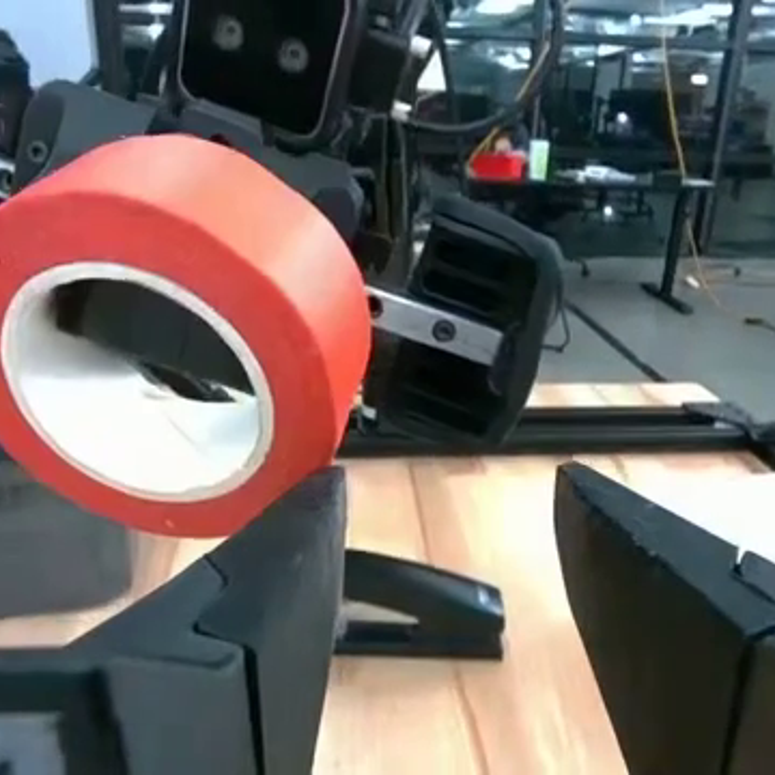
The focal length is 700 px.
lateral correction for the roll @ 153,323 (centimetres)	left 5.1
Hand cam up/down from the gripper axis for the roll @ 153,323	up
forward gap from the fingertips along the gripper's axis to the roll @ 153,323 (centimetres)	1.7
